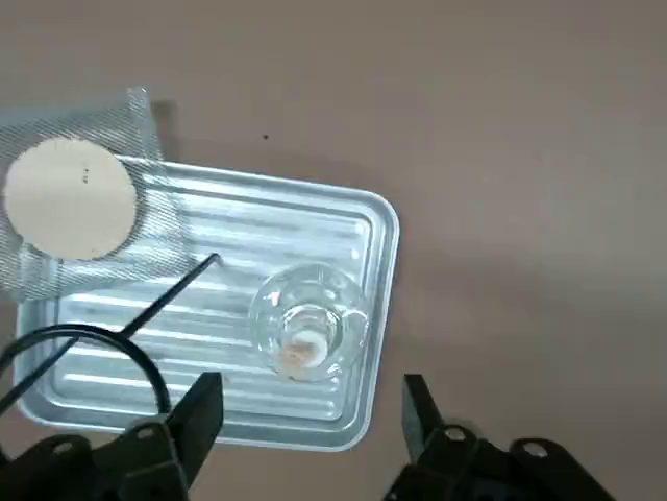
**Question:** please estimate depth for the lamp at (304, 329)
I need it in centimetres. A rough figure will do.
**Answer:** around 22 cm

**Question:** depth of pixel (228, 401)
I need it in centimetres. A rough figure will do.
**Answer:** around 31 cm

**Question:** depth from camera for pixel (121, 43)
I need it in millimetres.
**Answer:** around 277 mm

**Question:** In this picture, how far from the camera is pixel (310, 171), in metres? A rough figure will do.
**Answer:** around 0.30 m

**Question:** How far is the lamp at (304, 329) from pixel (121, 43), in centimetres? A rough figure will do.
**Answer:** around 24 cm

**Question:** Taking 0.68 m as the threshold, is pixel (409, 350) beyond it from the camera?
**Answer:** no

